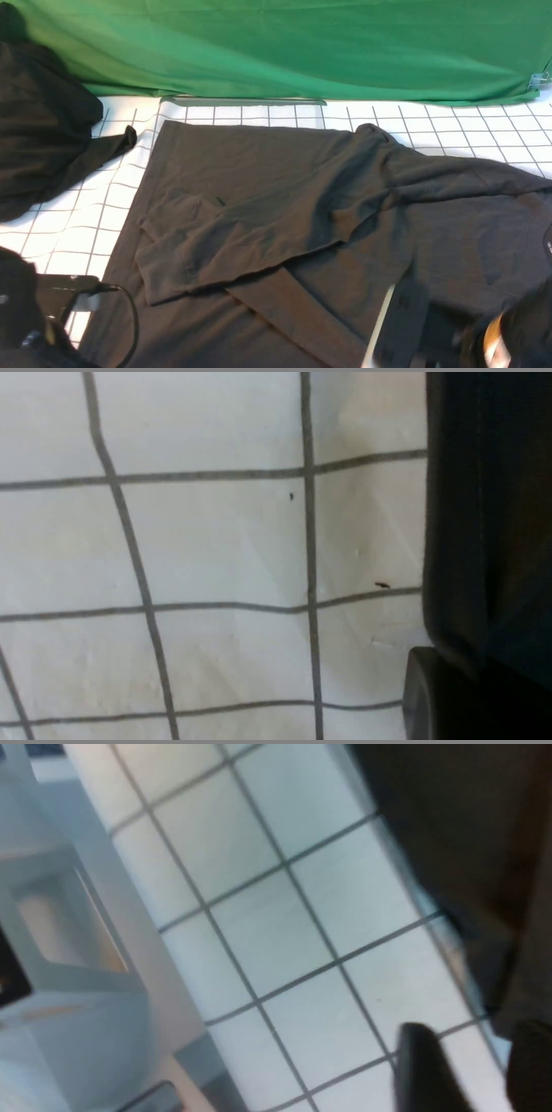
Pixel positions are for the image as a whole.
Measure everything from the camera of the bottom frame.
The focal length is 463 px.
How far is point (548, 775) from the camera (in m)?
0.19
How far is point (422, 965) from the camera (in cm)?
20.1
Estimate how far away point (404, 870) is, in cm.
19.6
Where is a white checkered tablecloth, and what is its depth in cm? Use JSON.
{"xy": [282, 938], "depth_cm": 20.6}
